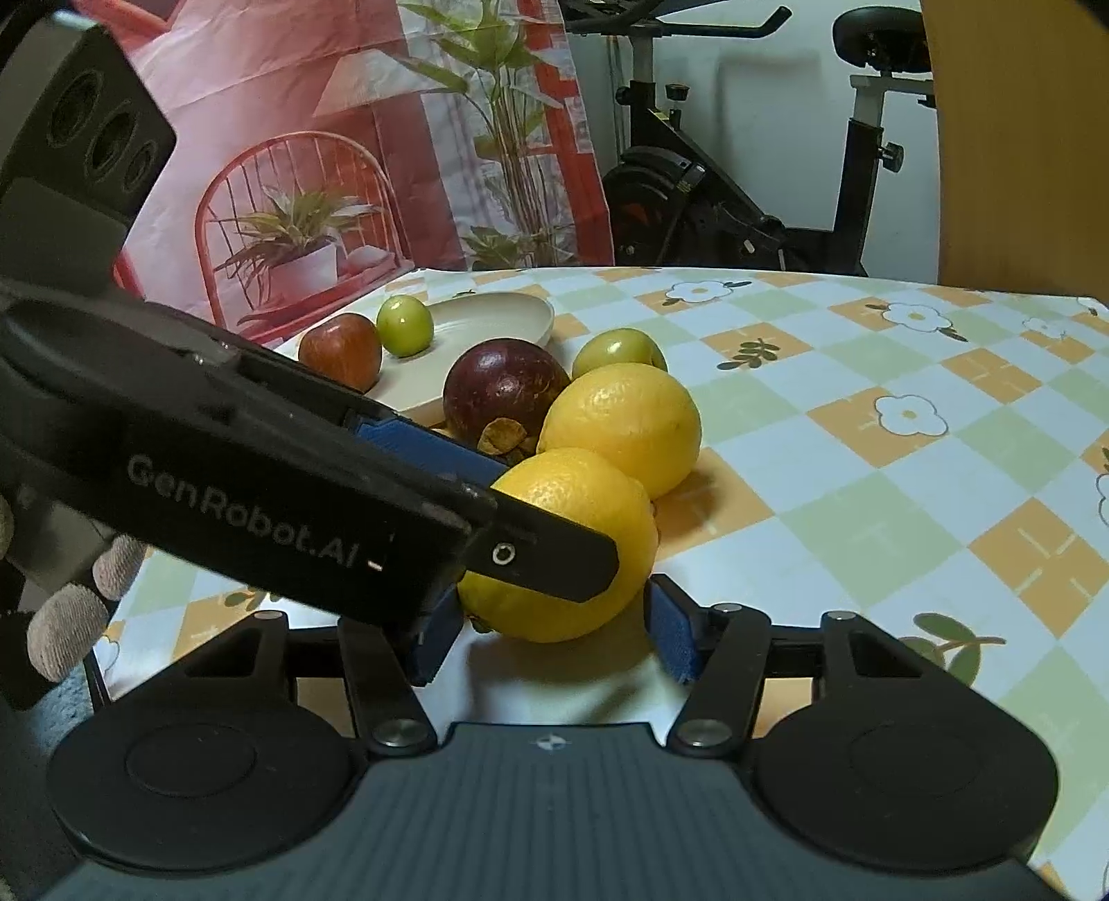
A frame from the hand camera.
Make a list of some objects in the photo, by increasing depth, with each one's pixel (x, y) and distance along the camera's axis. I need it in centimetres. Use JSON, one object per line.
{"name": "green fruit", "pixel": [622, 344], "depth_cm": 23.5}
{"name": "red apple", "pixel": [345, 348], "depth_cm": 32.0}
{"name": "white plate", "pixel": [413, 387], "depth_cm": 33.8}
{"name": "green fruit", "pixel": [405, 326], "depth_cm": 36.8}
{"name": "black exercise bike", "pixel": [669, 203], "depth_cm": 106.1}

